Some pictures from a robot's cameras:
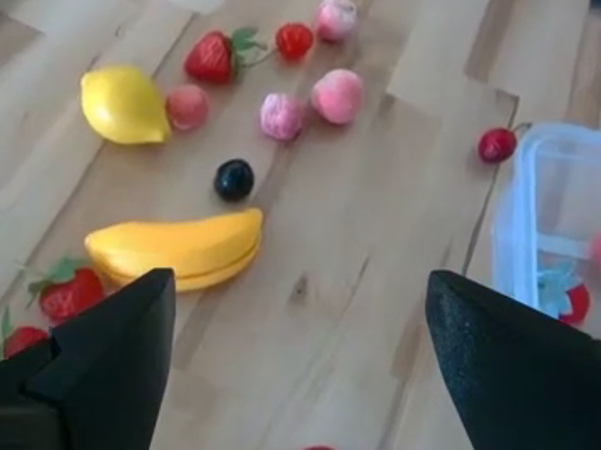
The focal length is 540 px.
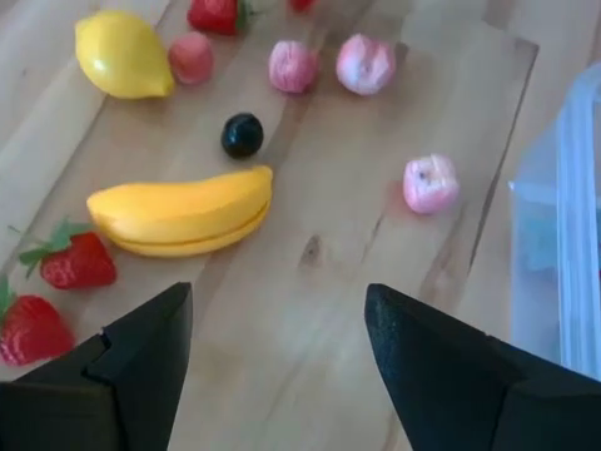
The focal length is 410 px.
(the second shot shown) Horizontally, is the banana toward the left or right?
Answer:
left
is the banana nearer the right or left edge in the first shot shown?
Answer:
left
